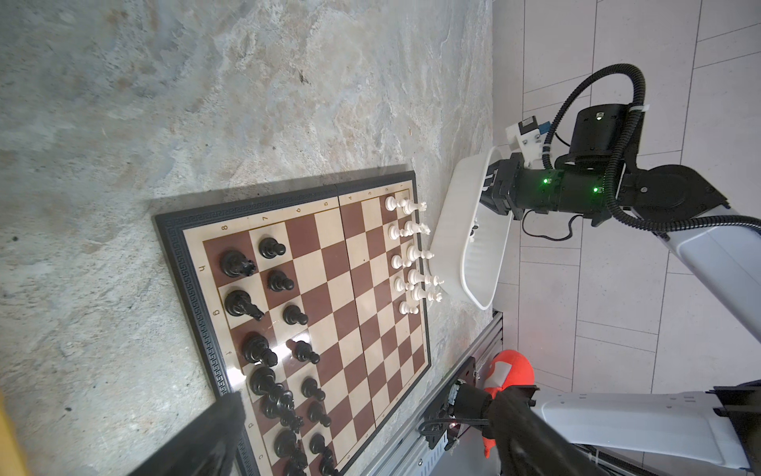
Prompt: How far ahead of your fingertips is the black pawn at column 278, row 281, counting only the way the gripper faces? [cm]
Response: 12.1

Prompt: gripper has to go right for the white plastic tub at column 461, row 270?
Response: yes

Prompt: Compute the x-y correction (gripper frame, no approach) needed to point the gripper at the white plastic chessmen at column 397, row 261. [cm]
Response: right: 4.2; down: 7.0

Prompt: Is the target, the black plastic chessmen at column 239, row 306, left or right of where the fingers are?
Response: left

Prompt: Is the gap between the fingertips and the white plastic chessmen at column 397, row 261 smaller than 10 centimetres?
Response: no

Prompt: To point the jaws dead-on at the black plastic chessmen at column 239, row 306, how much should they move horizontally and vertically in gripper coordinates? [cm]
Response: left: 8.8; down: 2.8

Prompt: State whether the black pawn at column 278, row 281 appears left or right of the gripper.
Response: left

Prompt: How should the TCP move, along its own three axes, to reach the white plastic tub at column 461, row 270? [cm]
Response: right: 13.8; down: 10.2; forward: 26.5

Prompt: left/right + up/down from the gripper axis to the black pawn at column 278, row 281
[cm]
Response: left: 6.8; down: 2.6

